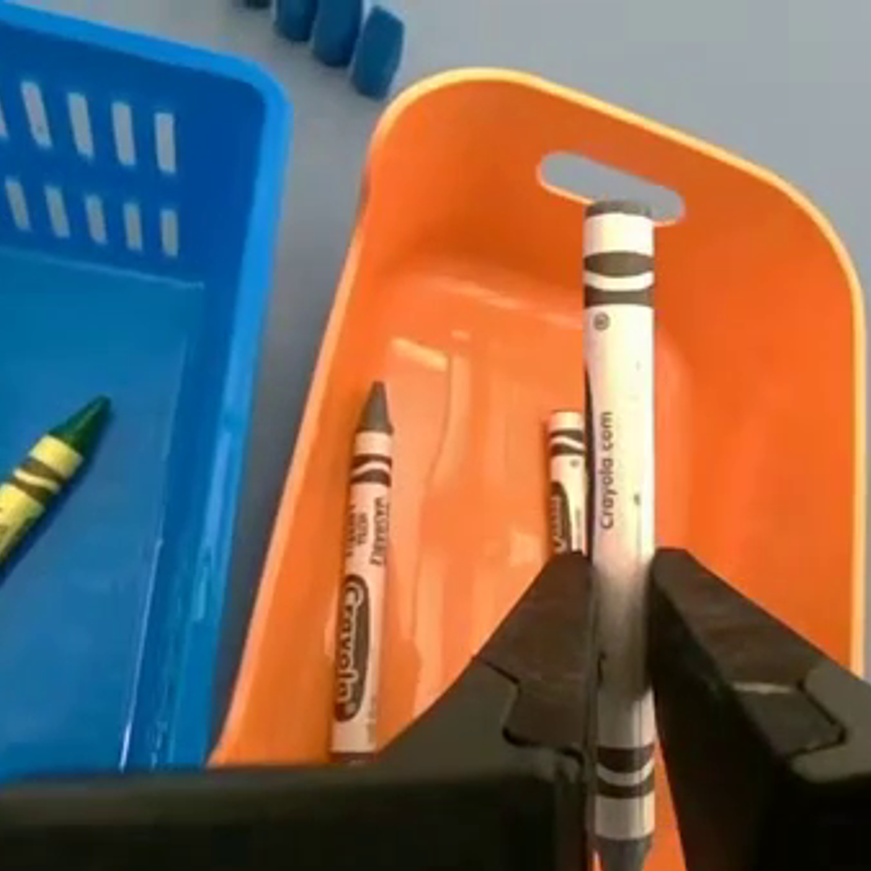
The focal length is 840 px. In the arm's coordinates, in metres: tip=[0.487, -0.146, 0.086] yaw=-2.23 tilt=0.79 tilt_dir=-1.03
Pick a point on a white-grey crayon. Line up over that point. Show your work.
White-grey crayon: at (614, 387)
Spot straight below the gripper: (457, 679)
Error right in the image: about -0.009 m (as if seen from straight overhead; perspective puts the point's pixel right of the landing spot)
Error up in the image: about 0.022 m
Image right, in the arm's axes = (cos(yaw), sin(yaw)) = (cos(-2.23), sin(-2.23)) = (-0.612, -0.790)
Image up, in the arm's axes = (-sin(yaw), cos(yaw)) = (0.790, -0.612)
Move = error right * image right + error up * image up = -0.009 * (-0.612, -0.790) + 0.022 * (0.790, -0.612) = (0.023, -0.006) m
Target = tip + move = (0.487, -0.146) + (0.023, -0.006) = (0.510, -0.152) m
Distance to move = sqrt(0.023^2 + (-0.006)^2) = 0.024 m
Lined up already (within 0.02 m)? 0.024 >= 0.02, so no
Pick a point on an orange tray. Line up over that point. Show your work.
Orange tray: at (751, 336)
Spot straight below the gripper: (457, 679)
Error right in the image: about 0.056 m
Error up in the image: about 0.076 m
Image right, in the arm's axes = (cos(yaw), sin(yaw)) = (cos(-2.23), sin(-2.23)) = (-0.612, -0.790)
Image up, in the arm's axes = (-sin(yaw), cos(yaw)) = (0.790, -0.612)
Move = error right * image right + error up * image up = 0.056 * (-0.612, -0.790) + 0.076 * (0.790, -0.612) = (0.026, -0.091) m
Target = tip + move = (0.487, -0.146) + (0.026, -0.091) = (0.513, -0.237) m
Distance to move = sqrt(0.026^2 + (-0.091)^2) = 0.095 m
Lined up already (within 0.02 m)? 0.095 >= 0.02, so no
